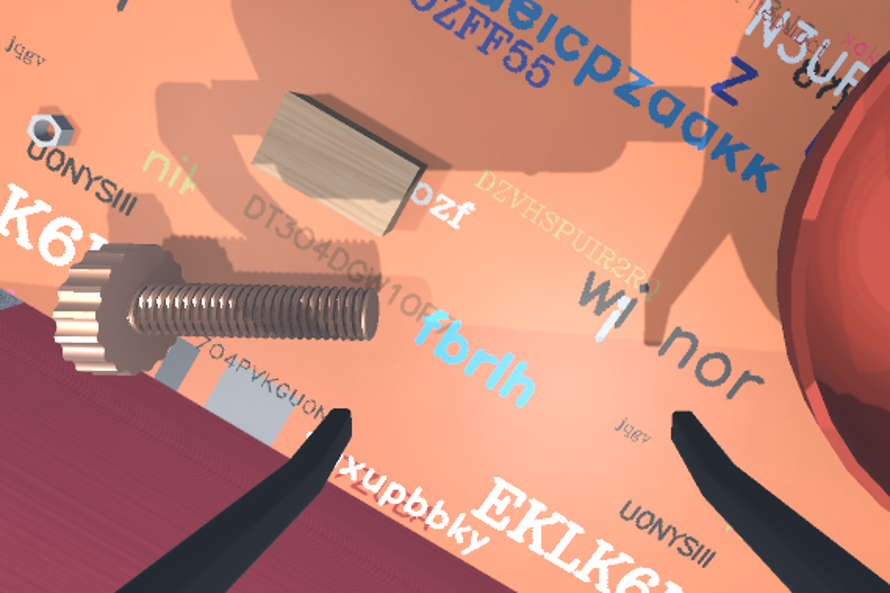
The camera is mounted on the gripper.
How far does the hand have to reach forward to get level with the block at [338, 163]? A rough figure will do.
19mm
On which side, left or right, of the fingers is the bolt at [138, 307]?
Left
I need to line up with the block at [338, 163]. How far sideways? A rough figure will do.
51mm left
